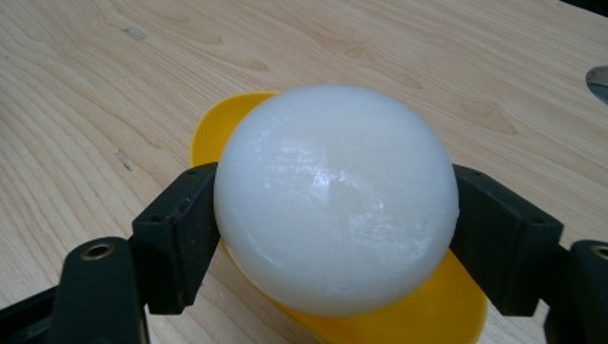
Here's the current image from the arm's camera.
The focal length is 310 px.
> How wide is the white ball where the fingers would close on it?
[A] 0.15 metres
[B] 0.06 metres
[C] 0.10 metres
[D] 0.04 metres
[B] 0.06 metres
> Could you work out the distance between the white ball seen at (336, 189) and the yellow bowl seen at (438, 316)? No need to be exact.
0.06 metres
